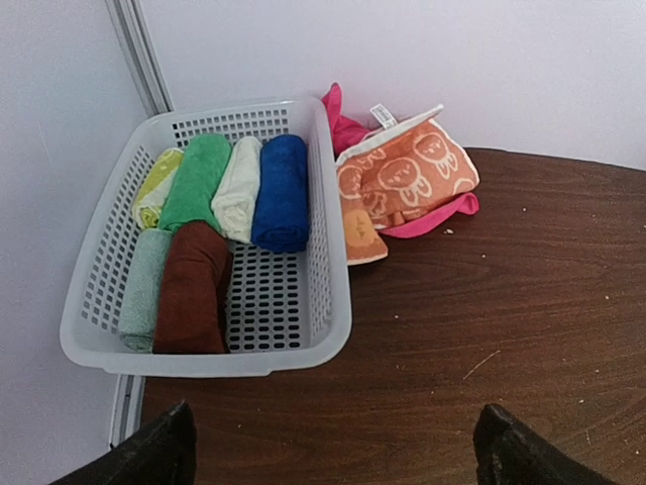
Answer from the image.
Prompt: Please tell me the depth of the spot at (179, 70) as seen from the camera. In m, please. Round it. Number only.
Response: 0.40

Prompt: Please tell me the depth of the spot at (512, 332) as seen from the camera. In m, please. Round it. Number only.
Response: 0.34

Prompt: Please tell me the depth of the spot at (354, 118) as seen from the camera. In m, please. Round it. Number only.
Response: 0.49

Prompt: Please tell me the depth of the spot at (295, 465) as seen from the camera. In m, please. Round it. Number only.
Response: 0.28

Prompt: Please tell me the depth of the spot at (302, 216) as seen from the camera. In m, please. Round it. Number only.
Response: 0.36

Prompt: Please tell me the depth of the spot at (455, 111) as seen from the camera. In m, please. Round it. Number only.
Response: 0.47

Prompt: distance camera the spot at (442, 90)
In m, please. Round it. Number only.
Response: 0.44

